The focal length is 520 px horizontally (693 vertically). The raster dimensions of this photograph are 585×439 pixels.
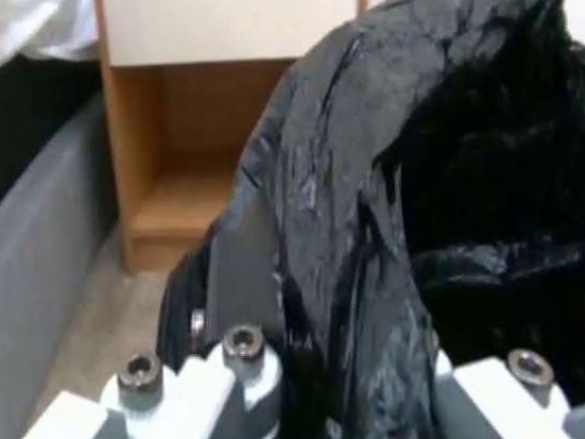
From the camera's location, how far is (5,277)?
588 mm

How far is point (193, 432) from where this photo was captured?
78 millimetres

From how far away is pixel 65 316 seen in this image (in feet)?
2.480

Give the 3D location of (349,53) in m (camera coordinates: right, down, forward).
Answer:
(0.015, -0.033, 0.142)

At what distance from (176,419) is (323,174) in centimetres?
5.7

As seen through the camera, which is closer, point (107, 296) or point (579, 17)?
point (107, 296)

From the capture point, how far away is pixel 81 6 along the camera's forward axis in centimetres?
75.2

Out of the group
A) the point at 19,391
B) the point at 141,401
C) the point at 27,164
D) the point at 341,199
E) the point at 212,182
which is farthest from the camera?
the point at 212,182

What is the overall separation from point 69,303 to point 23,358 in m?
0.151

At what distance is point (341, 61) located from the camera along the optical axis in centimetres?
14.1

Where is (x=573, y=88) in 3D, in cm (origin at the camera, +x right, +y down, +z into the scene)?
(9.9, -3.5, 19.2)

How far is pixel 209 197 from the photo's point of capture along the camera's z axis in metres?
0.949

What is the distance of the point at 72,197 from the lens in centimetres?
79.7

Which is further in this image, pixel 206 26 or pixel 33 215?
pixel 206 26

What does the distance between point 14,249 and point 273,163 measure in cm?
58.9

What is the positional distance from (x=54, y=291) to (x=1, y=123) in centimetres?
19.1

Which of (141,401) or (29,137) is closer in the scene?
(141,401)

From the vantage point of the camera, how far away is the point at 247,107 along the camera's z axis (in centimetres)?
110.1

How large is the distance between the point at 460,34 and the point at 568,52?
0.059 meters

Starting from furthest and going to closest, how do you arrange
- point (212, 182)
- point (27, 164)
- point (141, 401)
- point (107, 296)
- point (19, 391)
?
point (212, 182) → point (107, 296) → point (27, 164) → point (19, 391) → point (141, 401)

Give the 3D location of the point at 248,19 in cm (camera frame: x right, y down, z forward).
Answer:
(-6.4, -21.5, 74.4)

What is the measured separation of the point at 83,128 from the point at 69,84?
6.3 centimetres

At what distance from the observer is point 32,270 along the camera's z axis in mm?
657
